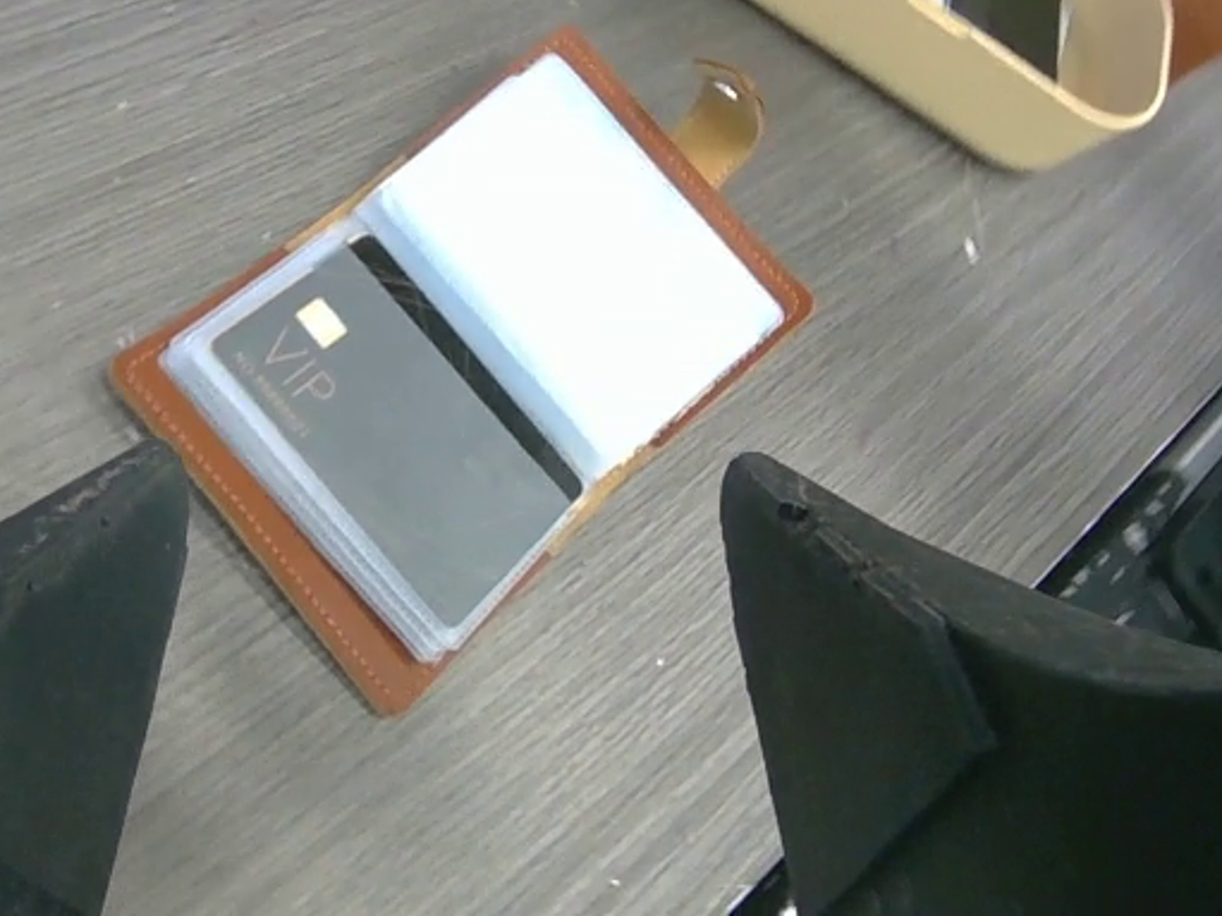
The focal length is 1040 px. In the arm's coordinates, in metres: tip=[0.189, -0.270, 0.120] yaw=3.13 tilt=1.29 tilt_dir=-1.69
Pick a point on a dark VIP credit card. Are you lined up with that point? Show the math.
Dark VIP credit card: at (407, 431)
Where the gripper would land, going straight down: (299, 583)
Offset right in the picture ≈ 0.023 m
Offset up in the picture ≈ 0.037 m
Picture right, in the arm's axes = (cos(yaw), sin(yaw)) = (cos(3.13), sin(3.13)) = (-1.000, 0.012)
Picture up, in the arm's axes = (-sin(yaw), cos(yaw)) = (-0.012, -1.000)
Move = offset right × picture right + offset up × picture up = 0.023 × (-1.000, 0.012) + 0.037 × (-0.012, -1.000) = (-0.023, -0.037) m
Target = tip + move = (0.189, -0.270) + (-0.023, -0.037) = (0.166, -0.307) m
Length of the move = √((-0.023)² + (-0.037)²) = 0.044 m
Lined up (within 0.02 m)? 0.044 ≥ 0.02, so no
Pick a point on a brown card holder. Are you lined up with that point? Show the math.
Brown card holder: at (711, 139)
Where the gripper would land, going straight down: (299, 583)
Offset right in the picture ≈ 0.099 m
Offset up in the picture ≈ 0.121 m
Picture right, in the arm's axes = (cos(yaw), sin(yaw)) = (cos(3.13), sin(3.13)) = (-1.000, 0.012)
Picture up, in the arm's axes = (-sin(yaw), cos(yaw)) = (-0.012, -1.000)
Move = offset right × picture right + offset up × picture up = 0.099 × (-1.000, 0.012) + 0.121 × (-0.012, -1.000) = (-0.100, -0.120) m
Target = tip + move = (0.189, -0.270) + (-0.100, -0.120) = (0.089, -0.390) m
Length of the move = √((-0.100)² + (-0.120)²) = 0.156 m
Lined up (within 0.02 m)? 0.156 ≥ 0.02, so no
